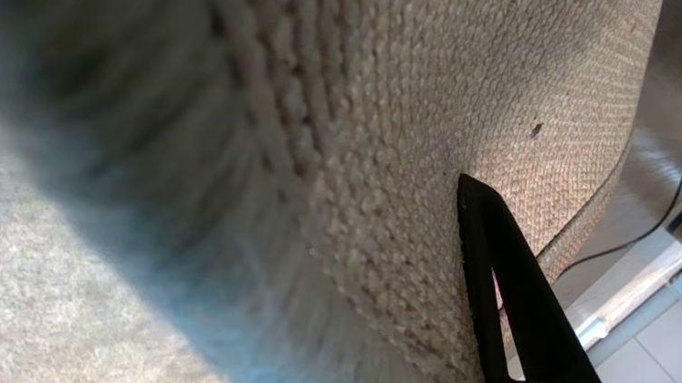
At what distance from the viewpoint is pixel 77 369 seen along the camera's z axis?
0.34 metres

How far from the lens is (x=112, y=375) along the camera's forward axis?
372 millimetres

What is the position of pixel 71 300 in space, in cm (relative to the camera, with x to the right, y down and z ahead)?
(-13.0, 5.4, 29.4)

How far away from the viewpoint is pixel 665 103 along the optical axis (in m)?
0.62

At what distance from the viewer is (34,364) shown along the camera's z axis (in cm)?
31.5

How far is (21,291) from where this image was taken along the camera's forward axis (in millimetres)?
269

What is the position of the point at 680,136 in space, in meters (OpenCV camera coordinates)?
(0.448, -0.073, 0.746)

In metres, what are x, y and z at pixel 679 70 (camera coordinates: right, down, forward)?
(0.339, -0.121, 0.570)

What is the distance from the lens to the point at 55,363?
0.33 metres

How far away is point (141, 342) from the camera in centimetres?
36.2

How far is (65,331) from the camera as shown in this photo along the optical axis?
310 millimetres

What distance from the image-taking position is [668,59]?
1.743ft
